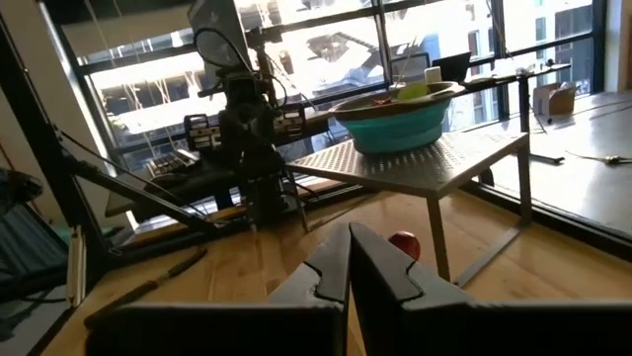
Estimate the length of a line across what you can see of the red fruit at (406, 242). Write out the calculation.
Actual size ~ 4.0 cm
Opposite edges: (395, 234), (420, 252)
Size in pixels = sqrt((420 - 395)**2 + (252 - 234)**2) = 31 px
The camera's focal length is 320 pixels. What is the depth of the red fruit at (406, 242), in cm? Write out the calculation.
Depth = focal length * actual size / size in pixels = 320 * 4.0 / 31 = 41.3 cm
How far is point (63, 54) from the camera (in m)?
2.995
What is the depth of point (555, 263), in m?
0.384
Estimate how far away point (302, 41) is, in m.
3.280
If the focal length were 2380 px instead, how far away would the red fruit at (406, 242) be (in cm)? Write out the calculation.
Depth = focal length * actual size / size in pixels = 2380 * 4.0 / 31 = 307.1 cm
